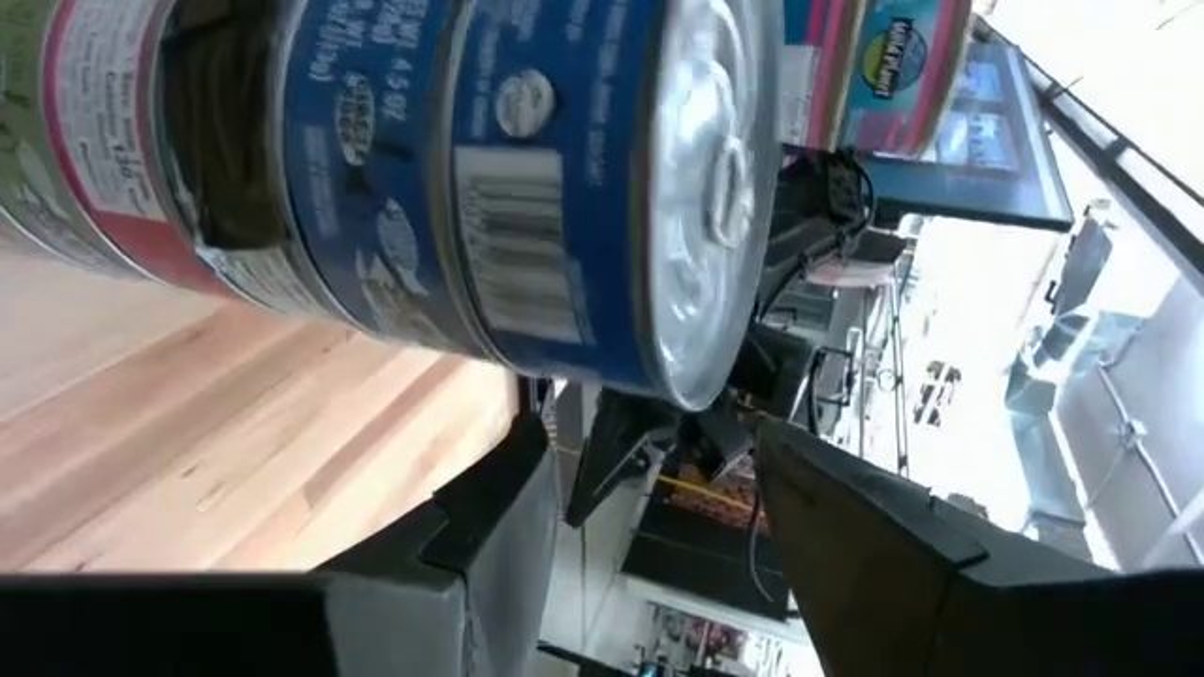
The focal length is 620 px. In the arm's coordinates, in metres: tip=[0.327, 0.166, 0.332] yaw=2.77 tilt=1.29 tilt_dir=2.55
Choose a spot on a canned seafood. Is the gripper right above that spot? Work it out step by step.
Canned seafood: at (377, 188)
Where the gripper would land: left of the image
Gap right in the image ≈ -0.005 m (measured in the arm's xy plane; from this camera angle, the point appears right of the landing spot)
Gap up in the image ≈ 0.044 m
Image right, in the arm's axes = (cos(yaw), sin(yaw)) = (cos(2.77), sin(2.77)) = (-0.932, 0.363)
Image up, in the arm's axes = (-sin(yaw), cos(yaw)) = (-0.363, -0.932)
Move = gap right × image right + gap up × image up = -0.005 × (-0.932, 0.363) + 0.044 × (-0.363, -0.932) = (-0.011, -0.043) m
New position = tip + move = (0.327, 0.166) + (-0.011, -0.043) = (0.316, 0.123) m
Distance to move = √((-0.011)² + (-0.043)²) = 0.044 m
Lined up (within 0.02 m)? 0.044 ≥ 0.02, so no
